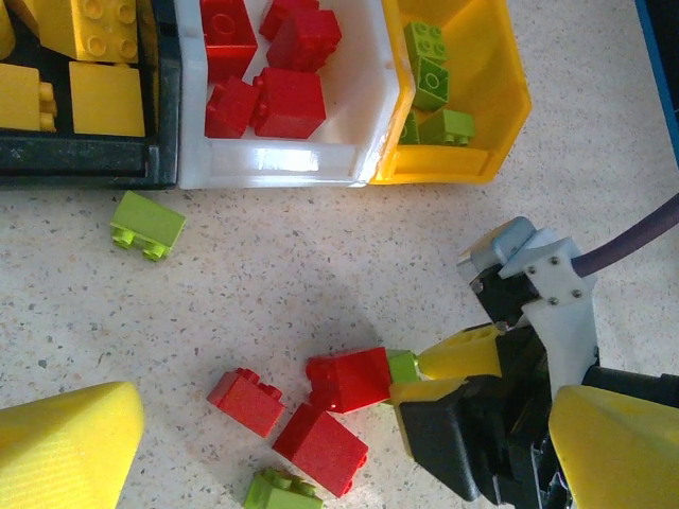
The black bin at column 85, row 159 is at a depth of eight inches.
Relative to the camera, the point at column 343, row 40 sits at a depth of eleven inches.
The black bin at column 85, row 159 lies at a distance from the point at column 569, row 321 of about nine inches.
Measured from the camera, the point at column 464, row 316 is thirteen inches away.
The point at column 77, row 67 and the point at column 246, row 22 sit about four inches from each other.
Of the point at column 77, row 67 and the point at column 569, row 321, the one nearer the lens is the point at column 569, row 321.
